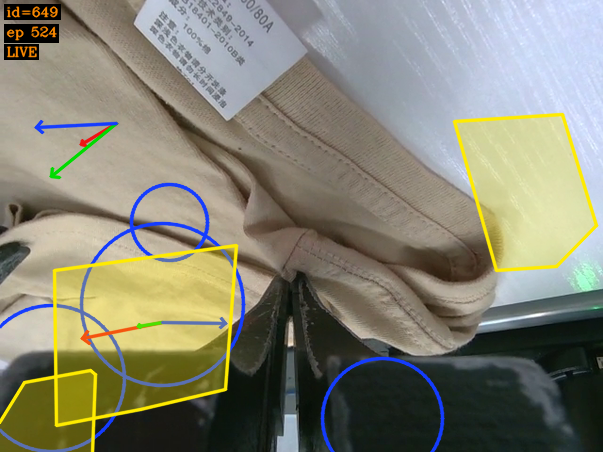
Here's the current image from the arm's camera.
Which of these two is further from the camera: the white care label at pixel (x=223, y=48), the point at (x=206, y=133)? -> The point at (x=206, y=133).
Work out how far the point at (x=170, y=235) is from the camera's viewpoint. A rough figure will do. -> Roughly 16cm.
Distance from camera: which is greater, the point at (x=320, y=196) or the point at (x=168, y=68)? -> The point at (x=320, y=196).
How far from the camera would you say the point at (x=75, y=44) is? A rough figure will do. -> Roughly 9cm.
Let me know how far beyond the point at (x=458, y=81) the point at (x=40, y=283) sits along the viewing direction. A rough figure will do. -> Roughly 13cm.
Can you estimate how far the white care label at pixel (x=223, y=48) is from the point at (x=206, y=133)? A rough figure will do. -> Roughly 3cm.
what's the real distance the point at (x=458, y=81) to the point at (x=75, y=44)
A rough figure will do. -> Roughly 9cm.
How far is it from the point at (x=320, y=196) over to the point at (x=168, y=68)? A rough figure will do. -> Roughly 6cm.
